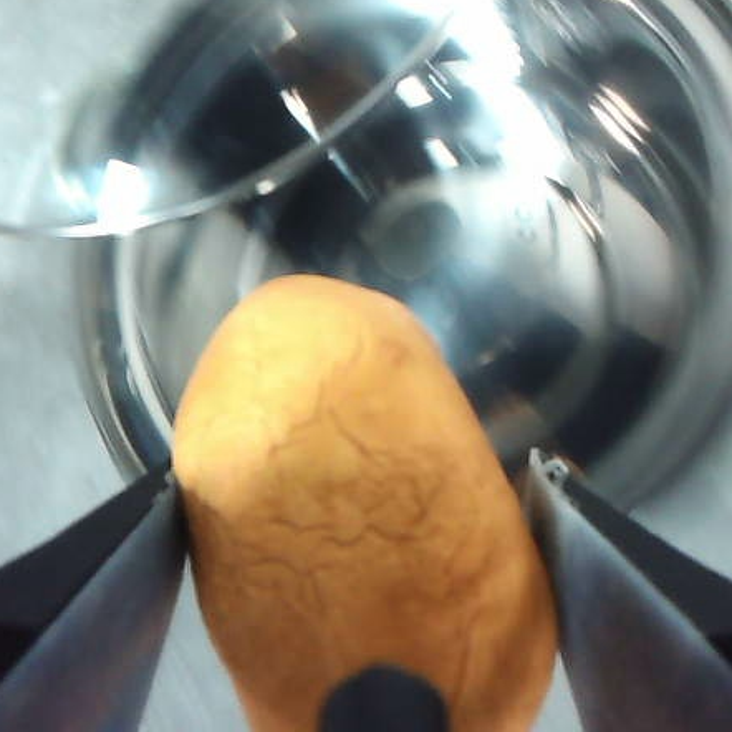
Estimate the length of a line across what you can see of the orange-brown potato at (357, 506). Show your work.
Actual size ≈ 5.9 cm
Edge pixels: (315, 277), (387, 663)
Size in pixels = sqrt((387 - 315)^2 + (663 - 277)^2) = 393 px
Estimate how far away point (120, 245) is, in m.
0.282
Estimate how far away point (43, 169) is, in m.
0.477
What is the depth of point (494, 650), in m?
0.097
